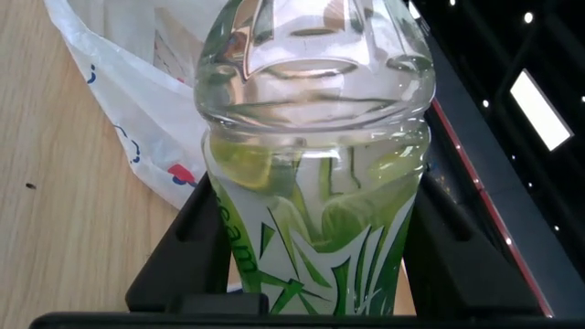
the bag at (120, 100) camera distance - 18 cm
3D dist the bag at (120, 100) to point (27, 145) - 5 cm
range to point (154, 211) - 22 cm
point (85, 300) z distance from camera - 16 cm
depth reading for point (87, 114) - 20 cm
depth reading for point (146, 122) - 19 cm
